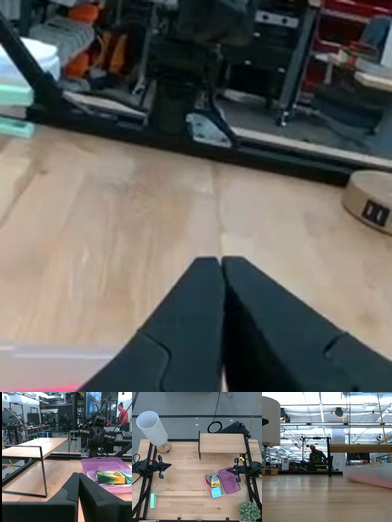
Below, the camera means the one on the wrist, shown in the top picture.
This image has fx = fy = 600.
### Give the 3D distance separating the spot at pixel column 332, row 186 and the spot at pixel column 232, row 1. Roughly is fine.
roughly 32 cm

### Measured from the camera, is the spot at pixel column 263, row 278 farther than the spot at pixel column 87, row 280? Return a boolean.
false

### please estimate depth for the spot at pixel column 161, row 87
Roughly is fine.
roughly 73 cm

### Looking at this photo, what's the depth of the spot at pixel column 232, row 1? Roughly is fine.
roughly 53 cm

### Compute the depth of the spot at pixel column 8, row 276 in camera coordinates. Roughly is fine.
roughly 41 cm

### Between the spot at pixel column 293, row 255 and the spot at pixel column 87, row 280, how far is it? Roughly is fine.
roughly 21 cm

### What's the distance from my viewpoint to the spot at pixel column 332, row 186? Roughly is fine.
roughly 77 cm

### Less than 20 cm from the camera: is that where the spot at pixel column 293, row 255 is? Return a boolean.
false

